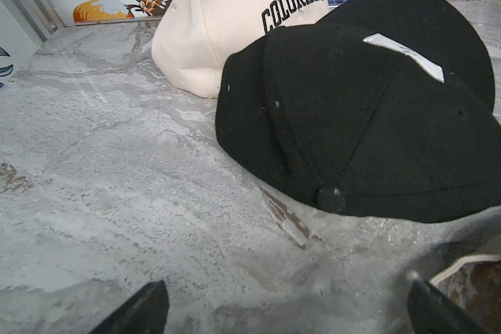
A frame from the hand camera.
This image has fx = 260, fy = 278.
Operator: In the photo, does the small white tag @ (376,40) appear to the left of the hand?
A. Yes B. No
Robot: B. No
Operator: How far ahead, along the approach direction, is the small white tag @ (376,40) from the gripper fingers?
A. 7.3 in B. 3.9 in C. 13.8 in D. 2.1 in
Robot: B. 3.9 in
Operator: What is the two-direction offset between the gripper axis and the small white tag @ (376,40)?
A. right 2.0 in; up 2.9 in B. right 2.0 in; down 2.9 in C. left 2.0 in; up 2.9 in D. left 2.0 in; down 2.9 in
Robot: A. right 2.0 in; up 2.9 in
